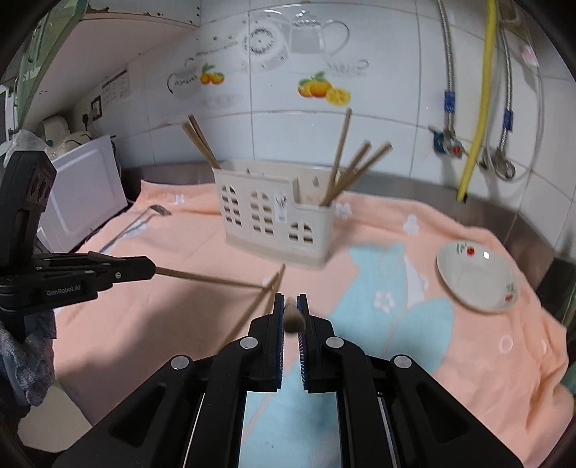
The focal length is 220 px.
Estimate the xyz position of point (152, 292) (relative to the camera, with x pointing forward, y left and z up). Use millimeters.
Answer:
(300, 215, -76)

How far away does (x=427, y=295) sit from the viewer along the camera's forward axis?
29.0 cm

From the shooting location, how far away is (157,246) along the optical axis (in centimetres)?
39.5

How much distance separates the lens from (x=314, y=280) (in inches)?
12.98

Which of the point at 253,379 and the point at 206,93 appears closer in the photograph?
the point at 253,379

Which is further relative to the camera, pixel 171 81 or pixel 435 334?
pixel 171 81

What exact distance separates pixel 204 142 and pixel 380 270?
1.140 ft

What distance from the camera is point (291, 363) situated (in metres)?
0.222

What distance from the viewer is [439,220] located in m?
0.365

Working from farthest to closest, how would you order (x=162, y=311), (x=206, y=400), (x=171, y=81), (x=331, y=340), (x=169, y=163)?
(x=169, y=163) → (x=171, y=81) → (x=162, y=311) → (x=331, y=340) → (x=206, y=400)

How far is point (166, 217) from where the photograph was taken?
48.3 centimetres

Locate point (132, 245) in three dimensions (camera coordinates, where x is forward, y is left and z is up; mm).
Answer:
(386, 327, -1)

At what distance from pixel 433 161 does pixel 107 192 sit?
2.703 feet

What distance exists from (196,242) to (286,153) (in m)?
0.258

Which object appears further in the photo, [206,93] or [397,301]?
[206,93]

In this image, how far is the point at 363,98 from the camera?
0.325 meters

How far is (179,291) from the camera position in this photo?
12.07 inches

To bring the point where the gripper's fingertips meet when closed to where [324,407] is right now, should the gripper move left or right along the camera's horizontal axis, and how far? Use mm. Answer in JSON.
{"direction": "right", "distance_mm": 37}

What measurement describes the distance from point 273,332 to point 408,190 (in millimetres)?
404

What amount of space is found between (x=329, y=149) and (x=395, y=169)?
138 millimetres

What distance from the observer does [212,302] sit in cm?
29.2

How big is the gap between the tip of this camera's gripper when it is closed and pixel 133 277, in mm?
134

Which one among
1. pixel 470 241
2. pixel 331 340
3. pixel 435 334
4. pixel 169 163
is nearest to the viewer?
pixel 331 340

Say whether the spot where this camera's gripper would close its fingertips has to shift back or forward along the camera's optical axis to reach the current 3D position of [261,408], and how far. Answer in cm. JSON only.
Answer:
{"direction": "forward", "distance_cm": 4.9}

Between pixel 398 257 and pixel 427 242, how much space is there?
8.6cm

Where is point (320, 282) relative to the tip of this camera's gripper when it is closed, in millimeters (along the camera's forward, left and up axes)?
(197, -48, -19)

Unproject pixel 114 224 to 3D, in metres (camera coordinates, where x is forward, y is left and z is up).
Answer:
(0.441, 0.446, 0.054)
